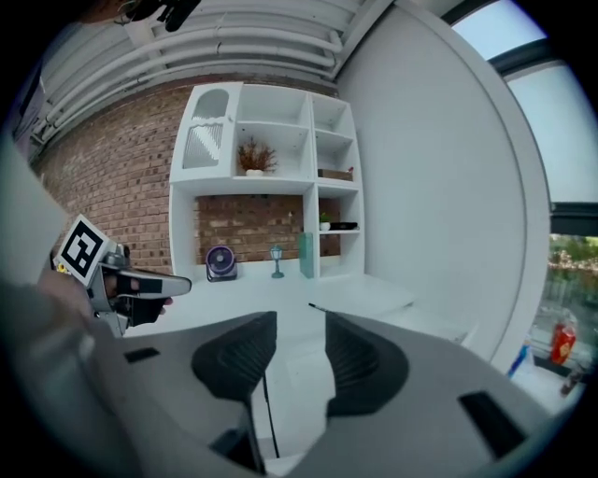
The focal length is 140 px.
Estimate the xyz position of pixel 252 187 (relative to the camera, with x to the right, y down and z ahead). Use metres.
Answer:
(-0.256, -0.287, 0.712)

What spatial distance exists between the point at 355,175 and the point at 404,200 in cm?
33.1

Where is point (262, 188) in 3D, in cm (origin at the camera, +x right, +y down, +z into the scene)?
(-20.9, -28.8, 73.4)

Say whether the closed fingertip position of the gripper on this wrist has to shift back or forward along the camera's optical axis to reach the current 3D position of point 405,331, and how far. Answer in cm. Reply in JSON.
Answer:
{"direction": "back", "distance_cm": 4.8}

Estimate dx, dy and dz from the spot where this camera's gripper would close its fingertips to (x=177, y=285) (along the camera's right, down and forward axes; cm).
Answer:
(-17.1, 1.2, 5.6)

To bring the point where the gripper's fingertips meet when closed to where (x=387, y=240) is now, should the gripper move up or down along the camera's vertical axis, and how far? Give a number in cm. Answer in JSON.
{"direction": "up", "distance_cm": 5.4}

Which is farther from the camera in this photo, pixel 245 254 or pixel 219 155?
pixel 245 254

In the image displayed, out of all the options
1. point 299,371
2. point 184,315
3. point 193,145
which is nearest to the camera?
point 299,371

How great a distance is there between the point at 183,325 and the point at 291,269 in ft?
2.19

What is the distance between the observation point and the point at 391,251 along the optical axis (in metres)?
0.65

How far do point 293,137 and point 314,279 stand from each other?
83.3cm

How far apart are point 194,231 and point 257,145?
67.2cm

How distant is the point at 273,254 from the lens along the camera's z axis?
0.77 metres

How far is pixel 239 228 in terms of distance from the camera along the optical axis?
2.898 ft

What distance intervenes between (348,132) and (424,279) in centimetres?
96.7

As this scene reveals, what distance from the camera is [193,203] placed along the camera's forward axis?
28.85 inches

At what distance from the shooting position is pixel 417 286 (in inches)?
20.79

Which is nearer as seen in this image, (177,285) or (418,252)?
(177,285)

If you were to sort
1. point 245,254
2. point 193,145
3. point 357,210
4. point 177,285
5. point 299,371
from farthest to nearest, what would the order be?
point 245,254 > point 357,210 > point 193,145 > point 299,371 > point 177,285

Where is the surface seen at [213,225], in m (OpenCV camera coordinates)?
(-0.563, -0.098, 0.831)

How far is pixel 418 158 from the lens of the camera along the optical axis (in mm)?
480

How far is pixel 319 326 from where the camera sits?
0.35 metres

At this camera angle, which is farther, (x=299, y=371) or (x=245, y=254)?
(x=245, y=254)

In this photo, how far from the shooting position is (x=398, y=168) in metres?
0.57

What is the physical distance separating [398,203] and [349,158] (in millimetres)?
436

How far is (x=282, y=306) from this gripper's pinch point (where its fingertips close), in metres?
0.40

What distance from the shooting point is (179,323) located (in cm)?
30.7
